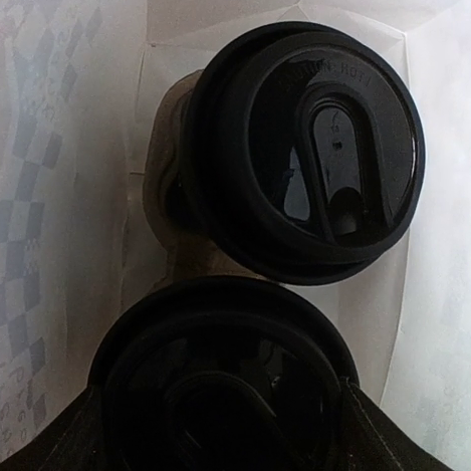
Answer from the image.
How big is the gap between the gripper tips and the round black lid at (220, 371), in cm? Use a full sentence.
Measured at the fingertips, my distance to the round black lid at (220, 371) is 2.3 cm.
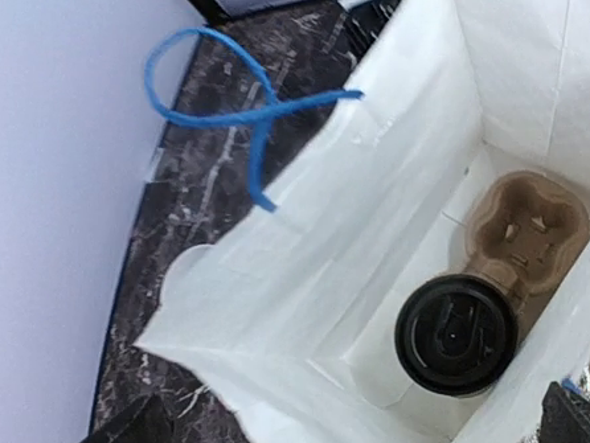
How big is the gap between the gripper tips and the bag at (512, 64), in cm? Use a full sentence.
Measured at the fingertips, my distance to the bag at (512, 64) is 26.8 cm.
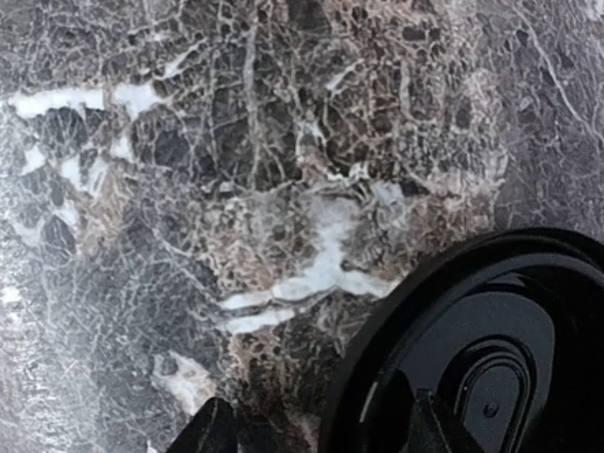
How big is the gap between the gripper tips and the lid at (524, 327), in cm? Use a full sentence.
Measured at the fingertips, my distance to the lid at (524, 327) is 5.4 cm.
